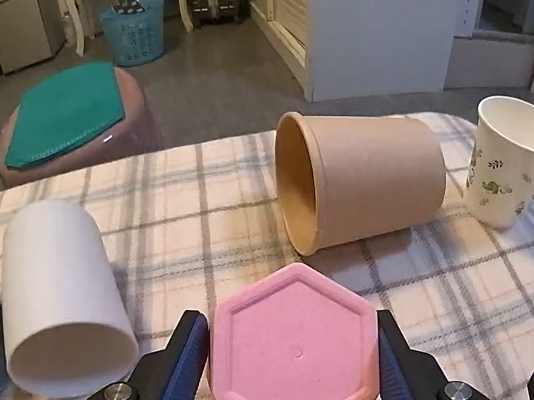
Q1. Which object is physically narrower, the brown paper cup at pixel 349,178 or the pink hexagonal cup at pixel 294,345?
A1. The pink hexagonal cup.

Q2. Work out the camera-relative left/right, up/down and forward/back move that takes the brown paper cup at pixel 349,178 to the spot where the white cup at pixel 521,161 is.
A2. 117 millimetres to the right / 16 millimetres up / 12 millimetres forward.

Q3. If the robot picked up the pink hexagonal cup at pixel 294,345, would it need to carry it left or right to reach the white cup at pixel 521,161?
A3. Right.

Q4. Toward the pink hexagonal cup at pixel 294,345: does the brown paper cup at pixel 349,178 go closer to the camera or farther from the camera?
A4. Closer.

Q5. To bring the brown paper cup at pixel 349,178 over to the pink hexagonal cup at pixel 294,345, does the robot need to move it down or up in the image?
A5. Down.

